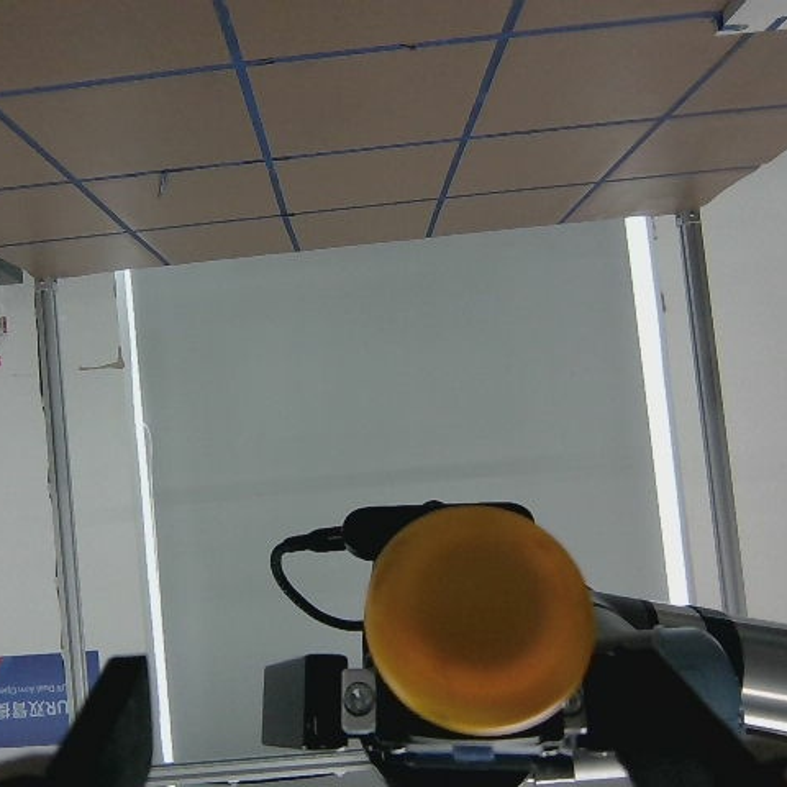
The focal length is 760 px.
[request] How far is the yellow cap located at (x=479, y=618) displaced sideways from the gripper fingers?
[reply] 1.5 centimetres to the right.
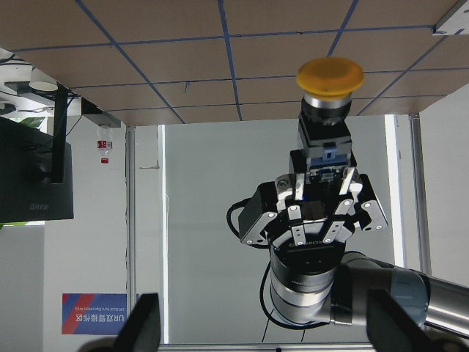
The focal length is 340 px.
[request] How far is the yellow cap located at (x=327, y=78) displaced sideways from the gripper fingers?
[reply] 4.5 centimetres to the right.
